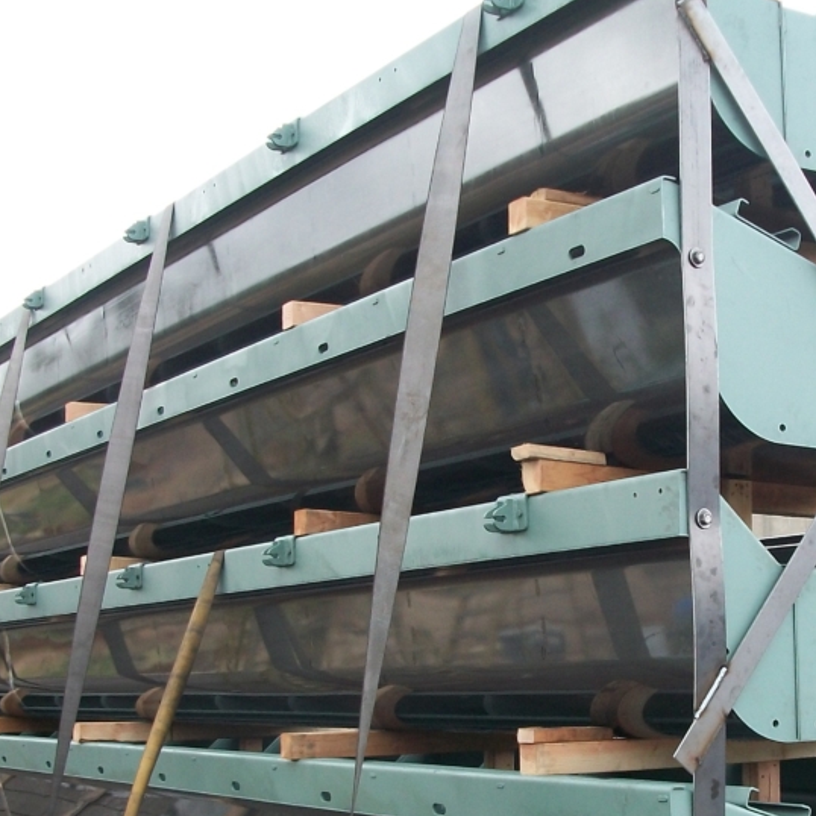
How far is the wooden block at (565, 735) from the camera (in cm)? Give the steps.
Endpoints: (516, 736), (612, 730)
Real span ≈ 27.9 cm
Span in pixels = √((612 − 516)² + (736 − 730)²) = 96 px
Focal length ≈ 1680 px
Distance from the camera = focal length × real span ÷ span in pixels = 1680 × 27.9 ÷ 96 = 488.2 cm
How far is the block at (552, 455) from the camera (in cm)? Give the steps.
Endpoints: (510, 452), (605, 455)
Real span ≈ 26.8 cm
Span in pixels = √((605 − 510)² + (455 − 452)²) = 95 px
Distance from the camera = focal length × real span ÷ span in pixels = 1680 × 26.8 ÷ 95 = 473.9 cm
